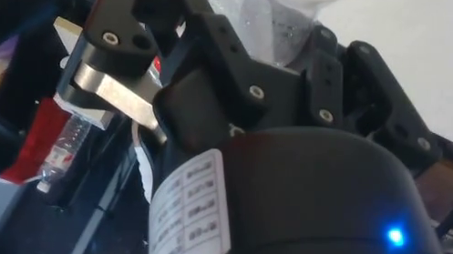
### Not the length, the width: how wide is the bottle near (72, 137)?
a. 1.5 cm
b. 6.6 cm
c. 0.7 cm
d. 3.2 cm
b.

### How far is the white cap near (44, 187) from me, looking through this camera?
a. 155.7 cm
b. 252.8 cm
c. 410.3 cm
a.

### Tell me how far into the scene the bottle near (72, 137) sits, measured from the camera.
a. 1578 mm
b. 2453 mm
a.

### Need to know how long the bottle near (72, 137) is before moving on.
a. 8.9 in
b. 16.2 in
a.

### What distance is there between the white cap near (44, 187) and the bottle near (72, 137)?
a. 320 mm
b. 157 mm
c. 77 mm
b.

